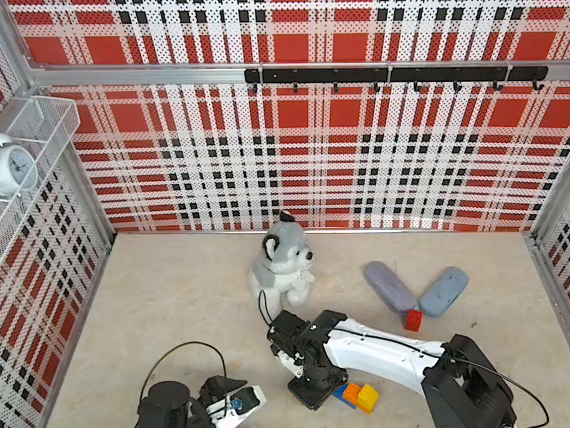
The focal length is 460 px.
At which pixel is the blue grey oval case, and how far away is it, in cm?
(451, 282), 109.0 cm
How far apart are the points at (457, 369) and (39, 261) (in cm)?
86.6
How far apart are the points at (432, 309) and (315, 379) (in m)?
0.401
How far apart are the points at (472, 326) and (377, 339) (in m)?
0.498
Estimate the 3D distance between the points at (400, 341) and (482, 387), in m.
0.115
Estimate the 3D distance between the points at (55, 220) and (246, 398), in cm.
68.4
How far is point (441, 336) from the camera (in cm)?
105.0
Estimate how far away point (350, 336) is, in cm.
65.7
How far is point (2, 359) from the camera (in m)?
0.849
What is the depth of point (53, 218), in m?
1.030
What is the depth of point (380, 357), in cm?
62.4
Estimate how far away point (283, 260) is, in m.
0.944
